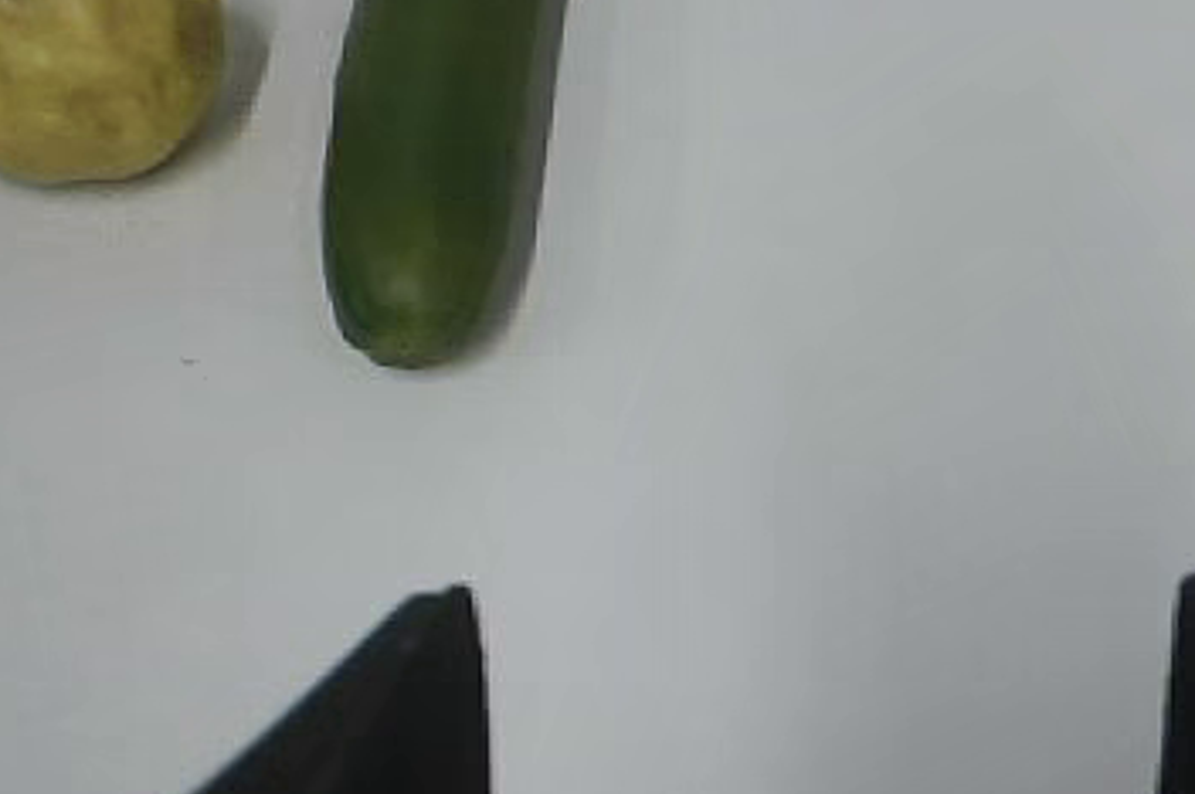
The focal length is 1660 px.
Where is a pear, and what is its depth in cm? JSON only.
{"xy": [66, 39], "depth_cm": 38.3}
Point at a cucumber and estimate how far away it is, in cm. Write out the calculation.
Pixel: (443, 52)
Endpoints: (337, 74), (539, 100)
Size in pixels = sqrt((539 - 337)^2 + (100 - 74)^2) = 204 px
True size ≈ 4.7 cm
Depth = focal length * true size / size in pixels = 1660 * 4.7 / 204 = 38.2 cm
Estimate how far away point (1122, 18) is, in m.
0.45
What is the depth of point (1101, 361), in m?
0.39
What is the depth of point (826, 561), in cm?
36.0
